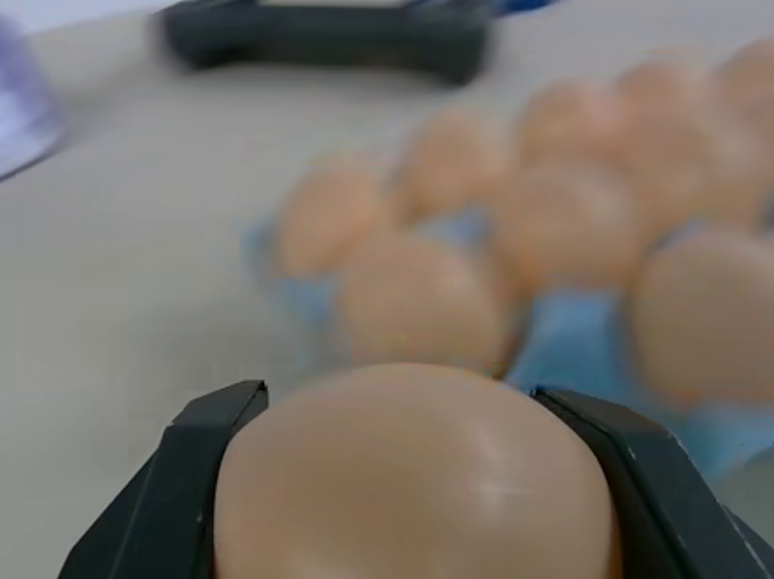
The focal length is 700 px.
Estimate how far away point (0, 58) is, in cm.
33.7
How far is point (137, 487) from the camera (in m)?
0.07
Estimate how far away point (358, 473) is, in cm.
6.6
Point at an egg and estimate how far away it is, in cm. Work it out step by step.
Pixel: (419, 541)
Edge pixels: (216, 565), (619, 565)
Size in the image = 619 - 216 = 403 px
Physical size ≈ 3.9 cm
Depth = focal length * physical size / size in the image = 700 * 3.9 / 403 = 6.8 cm
